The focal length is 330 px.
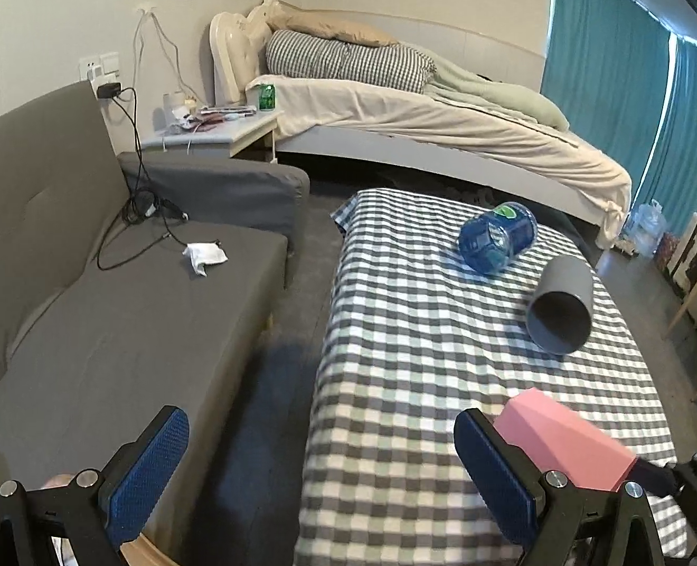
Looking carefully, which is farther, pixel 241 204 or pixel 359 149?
pixel 359 149

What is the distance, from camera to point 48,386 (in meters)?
0.355

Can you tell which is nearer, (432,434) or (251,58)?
(432,434)

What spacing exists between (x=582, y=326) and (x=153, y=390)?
0.565m

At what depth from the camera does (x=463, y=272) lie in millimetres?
360

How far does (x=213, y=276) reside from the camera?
614 millimetres

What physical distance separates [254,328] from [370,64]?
1.368m

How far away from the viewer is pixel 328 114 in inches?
51.90

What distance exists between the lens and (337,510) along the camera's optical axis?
0.158m

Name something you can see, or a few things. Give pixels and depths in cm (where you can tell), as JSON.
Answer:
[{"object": "crumpled white tissue", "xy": [204, 257], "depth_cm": 61.0}, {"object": "bed", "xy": [438, 115], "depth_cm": 125.0}, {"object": "pink cup", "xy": [570, 442], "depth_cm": 13.8}, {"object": "black cable", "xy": [132, 205]}, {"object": "grey fabric sofa", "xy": [68, 294], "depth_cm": 52.3}]

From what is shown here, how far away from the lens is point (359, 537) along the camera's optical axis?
5.77 inches

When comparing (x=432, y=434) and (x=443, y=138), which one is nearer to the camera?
(x=432, y=434)

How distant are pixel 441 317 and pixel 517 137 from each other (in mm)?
1343

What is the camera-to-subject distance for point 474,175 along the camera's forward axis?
1364 millimetres

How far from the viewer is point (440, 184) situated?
1.805 meters

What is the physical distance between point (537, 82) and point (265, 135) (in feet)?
8.453

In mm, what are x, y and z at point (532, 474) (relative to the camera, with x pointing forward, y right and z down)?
(68, 53, 51)

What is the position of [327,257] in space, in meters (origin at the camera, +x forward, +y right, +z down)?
(1.243, -0.079, -0.096)
